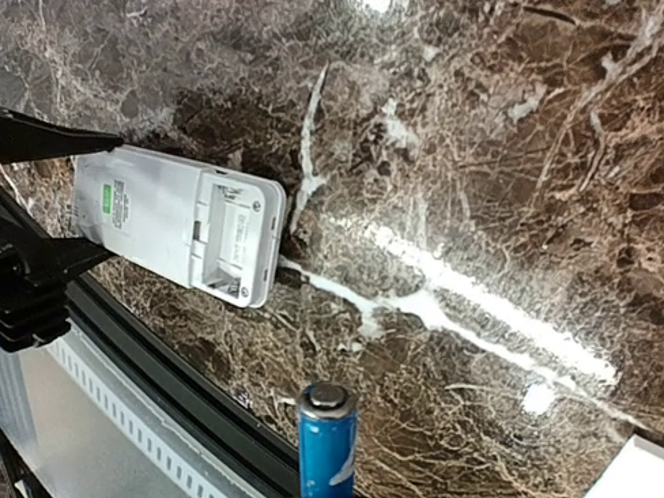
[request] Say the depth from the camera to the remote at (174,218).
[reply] approx. 20.1 cm
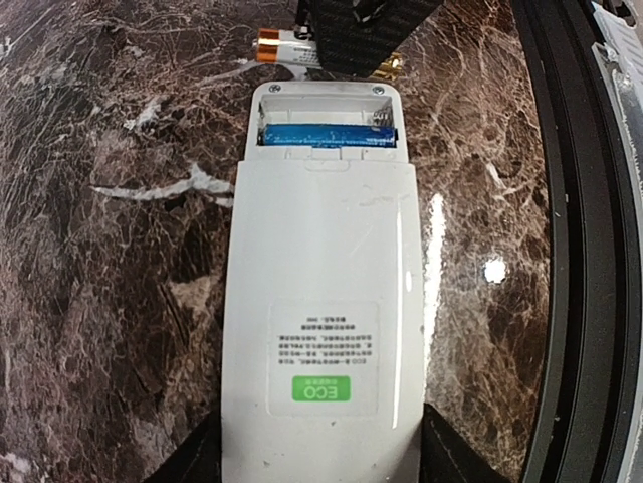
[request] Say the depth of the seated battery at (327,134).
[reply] approx. 10.7 cm
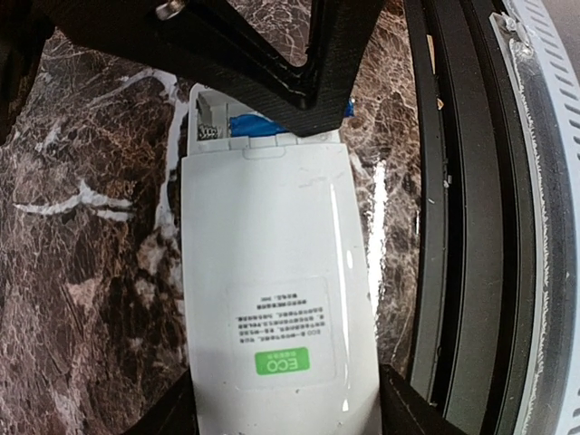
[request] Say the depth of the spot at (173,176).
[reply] approx. 11.3 cm
